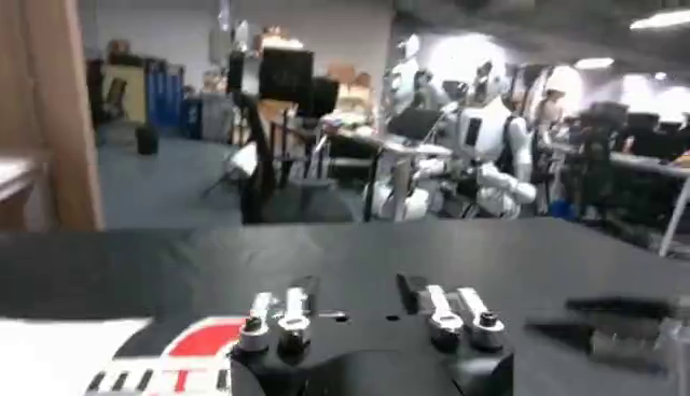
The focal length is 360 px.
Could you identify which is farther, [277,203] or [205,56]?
[205,56]

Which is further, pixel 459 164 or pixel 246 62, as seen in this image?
pixel 246 62

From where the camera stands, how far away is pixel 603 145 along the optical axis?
289.3 cm

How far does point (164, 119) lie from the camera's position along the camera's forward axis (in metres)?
6.223

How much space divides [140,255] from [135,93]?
21.465ft

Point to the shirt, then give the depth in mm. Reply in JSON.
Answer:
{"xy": [74, 351], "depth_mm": 286}

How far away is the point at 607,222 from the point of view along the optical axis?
2.983m

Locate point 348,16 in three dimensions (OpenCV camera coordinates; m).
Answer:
(0.123, -3.551, 6.921)

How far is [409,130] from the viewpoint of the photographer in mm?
2004

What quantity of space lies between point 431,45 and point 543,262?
23.385ft

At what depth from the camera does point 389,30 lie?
718.3 cm

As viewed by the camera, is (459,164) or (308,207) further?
(459,164)

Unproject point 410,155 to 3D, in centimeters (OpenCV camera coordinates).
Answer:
(31.6, -19.9, 166.1)

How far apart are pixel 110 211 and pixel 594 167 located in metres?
3.907

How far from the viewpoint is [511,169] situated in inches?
74.31

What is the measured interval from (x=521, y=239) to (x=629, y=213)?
120.28 inches

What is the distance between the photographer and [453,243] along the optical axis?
1.882 feet

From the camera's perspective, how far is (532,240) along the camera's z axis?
2.012ft
